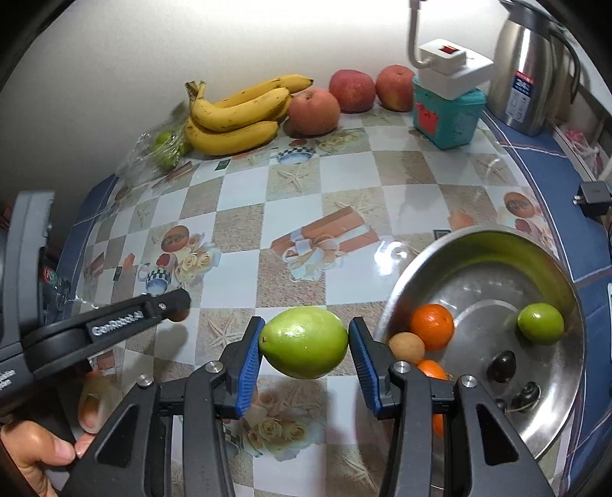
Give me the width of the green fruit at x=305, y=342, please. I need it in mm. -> 40 mm
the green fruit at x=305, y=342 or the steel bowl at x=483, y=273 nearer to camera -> the green fruit
